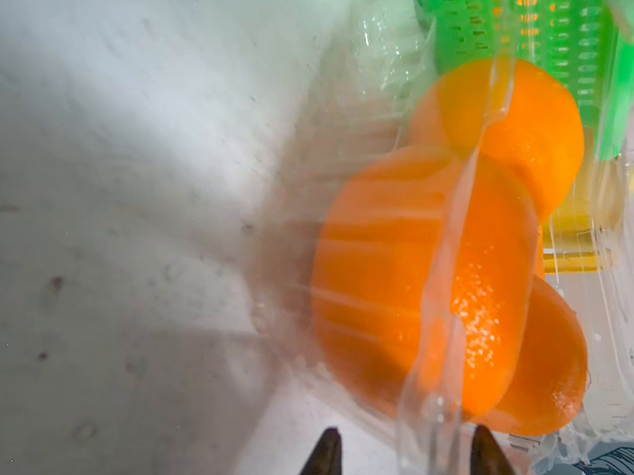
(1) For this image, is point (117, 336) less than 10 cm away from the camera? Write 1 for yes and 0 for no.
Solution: 1
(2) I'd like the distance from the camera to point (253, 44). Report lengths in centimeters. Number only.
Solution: 10
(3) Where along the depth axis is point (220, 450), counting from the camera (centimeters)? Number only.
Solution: 10
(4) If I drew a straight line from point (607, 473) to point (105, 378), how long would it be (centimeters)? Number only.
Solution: 62
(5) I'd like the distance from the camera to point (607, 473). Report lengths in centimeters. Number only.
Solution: 45
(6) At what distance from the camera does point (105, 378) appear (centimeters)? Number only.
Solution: 8
